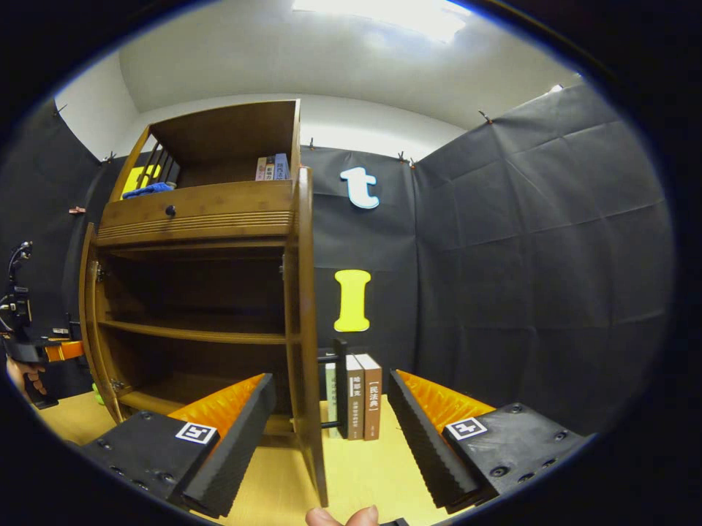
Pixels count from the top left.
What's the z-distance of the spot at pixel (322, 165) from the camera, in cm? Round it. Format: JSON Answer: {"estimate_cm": 120}
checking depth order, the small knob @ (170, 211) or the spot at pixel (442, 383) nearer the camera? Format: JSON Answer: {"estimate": "small knob @ (170, 211)"}
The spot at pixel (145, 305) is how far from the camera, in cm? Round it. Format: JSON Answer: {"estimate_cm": 58}
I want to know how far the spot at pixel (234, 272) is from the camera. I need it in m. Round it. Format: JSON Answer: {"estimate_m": 0.80}
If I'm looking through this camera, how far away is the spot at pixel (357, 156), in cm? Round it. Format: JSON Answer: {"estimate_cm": 128}
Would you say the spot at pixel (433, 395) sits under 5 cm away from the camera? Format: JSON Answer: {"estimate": false}
